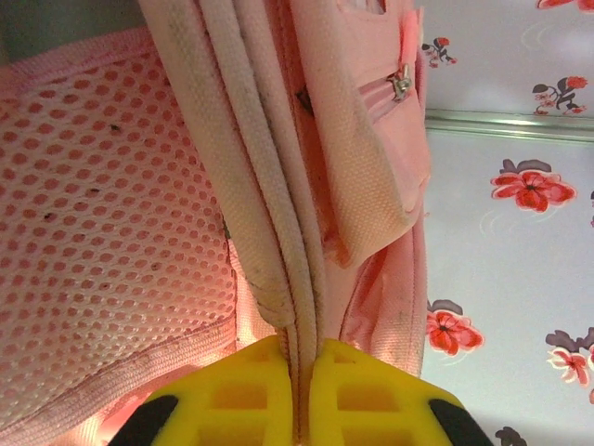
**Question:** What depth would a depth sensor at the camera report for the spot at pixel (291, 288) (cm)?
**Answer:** 7.1

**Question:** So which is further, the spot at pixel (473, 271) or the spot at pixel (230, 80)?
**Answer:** spot at pixel (473, 271)

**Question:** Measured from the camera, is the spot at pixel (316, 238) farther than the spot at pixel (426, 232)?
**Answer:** No

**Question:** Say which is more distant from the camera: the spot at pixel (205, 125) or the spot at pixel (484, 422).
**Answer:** spot at pixel (484, 422)

